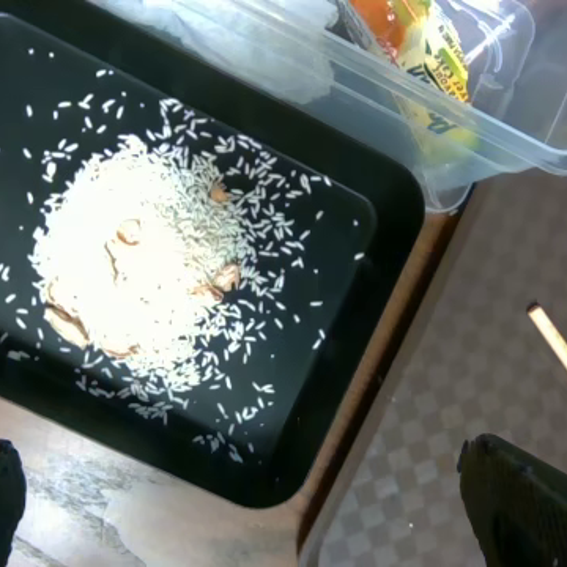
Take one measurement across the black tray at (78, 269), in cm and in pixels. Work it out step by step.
True size ≈ 19.5 cm
Endpoints: (17, 401), (179, 51)
Size in the image = √((179 - 17)² + (401 - 51)²) = 386 px
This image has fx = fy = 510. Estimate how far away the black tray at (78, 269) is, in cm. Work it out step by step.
Depth = focal length × true size / size in the image = 510 × 19.5 / 386 = 25.8 cm
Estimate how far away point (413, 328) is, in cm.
29.6
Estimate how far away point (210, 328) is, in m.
0.284
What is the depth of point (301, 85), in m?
0.273
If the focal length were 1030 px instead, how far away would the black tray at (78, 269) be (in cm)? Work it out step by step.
Depth = focal length × true size / size in the image = 1030 × 19.5 / 386 = 52.0 cm
